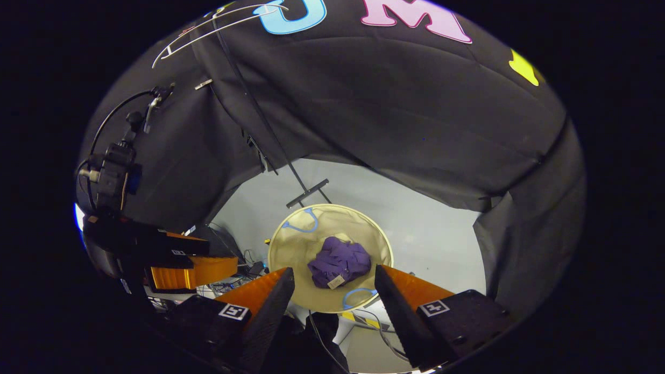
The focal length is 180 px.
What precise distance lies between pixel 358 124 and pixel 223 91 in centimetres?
79.6

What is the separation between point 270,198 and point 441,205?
1017mm

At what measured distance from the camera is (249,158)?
1.162 metres

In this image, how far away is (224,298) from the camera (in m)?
0.076

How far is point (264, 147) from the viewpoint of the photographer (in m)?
1.097

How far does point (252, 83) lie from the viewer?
64.1cm

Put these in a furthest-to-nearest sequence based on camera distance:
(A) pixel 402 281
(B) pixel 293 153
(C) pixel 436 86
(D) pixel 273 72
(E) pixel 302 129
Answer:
1. (B) pixel 293 153
2. (E) pixel 302 129
3. (D) pixel 273 72
4. (C) pixel 436 86
5. (A) pixel 402 281

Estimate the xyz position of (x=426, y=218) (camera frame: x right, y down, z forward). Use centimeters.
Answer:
(48.2, 18.0, 77.8)

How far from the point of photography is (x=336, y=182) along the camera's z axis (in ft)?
3.293

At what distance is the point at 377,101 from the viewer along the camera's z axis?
0.563 metres

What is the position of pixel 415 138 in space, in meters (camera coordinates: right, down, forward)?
(0.347, -0.237, 0.641)

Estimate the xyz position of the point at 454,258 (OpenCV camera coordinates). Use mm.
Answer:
(606, 390, 617)

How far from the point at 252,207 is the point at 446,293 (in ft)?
3.717

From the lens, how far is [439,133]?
56.4 centimetres

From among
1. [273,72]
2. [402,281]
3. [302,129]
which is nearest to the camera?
[402,281]

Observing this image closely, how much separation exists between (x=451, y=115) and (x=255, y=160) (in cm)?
126.2

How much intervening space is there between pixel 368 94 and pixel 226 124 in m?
0.872

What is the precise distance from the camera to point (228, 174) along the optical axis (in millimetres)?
1065

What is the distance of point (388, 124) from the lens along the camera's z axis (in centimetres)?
64.2

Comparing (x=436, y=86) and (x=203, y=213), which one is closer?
(x=436, y=86)

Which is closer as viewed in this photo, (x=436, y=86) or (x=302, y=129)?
(x=436, y=86)

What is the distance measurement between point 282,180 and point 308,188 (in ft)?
0.703

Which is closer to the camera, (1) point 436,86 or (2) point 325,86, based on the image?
(1) point 436,86
